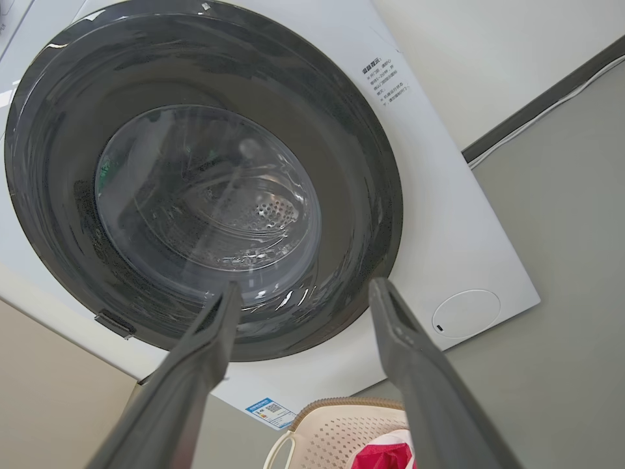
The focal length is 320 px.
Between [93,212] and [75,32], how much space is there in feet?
0.755

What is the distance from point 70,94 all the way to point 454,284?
53.5 cm

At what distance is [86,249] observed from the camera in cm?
42.7

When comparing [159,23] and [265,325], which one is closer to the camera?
[159,23]

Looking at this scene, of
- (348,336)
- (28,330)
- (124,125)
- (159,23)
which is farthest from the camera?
(28,330)

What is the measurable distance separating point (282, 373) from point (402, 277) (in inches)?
10.99

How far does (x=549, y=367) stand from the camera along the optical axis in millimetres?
457

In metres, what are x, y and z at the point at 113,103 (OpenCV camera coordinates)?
(-0.212, -0.139, 0.332)

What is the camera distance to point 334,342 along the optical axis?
1.746ft

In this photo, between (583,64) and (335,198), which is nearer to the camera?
(335,198)

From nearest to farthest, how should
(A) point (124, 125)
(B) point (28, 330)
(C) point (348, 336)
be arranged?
(A) point (124, 125) → (C) point (348, 336) → (B) point (28, 330)

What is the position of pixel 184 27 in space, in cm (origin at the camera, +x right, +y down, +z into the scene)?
(-10.7, -17.3, 26.3)

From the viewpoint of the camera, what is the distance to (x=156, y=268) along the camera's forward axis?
0.476 metres

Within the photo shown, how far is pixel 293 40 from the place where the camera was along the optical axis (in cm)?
27.4

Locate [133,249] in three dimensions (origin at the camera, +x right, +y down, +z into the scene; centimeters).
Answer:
(-26.1, 2.2, 46.1)

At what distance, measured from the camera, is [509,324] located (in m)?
0.533

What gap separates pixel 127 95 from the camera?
326 mm

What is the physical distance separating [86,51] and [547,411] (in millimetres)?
668

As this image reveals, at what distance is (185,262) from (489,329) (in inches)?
19.96

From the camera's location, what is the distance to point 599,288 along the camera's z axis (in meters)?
0.482

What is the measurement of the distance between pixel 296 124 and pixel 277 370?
1.415ft

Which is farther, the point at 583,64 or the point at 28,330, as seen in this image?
the point at 28,330

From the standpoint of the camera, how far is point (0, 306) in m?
0.909
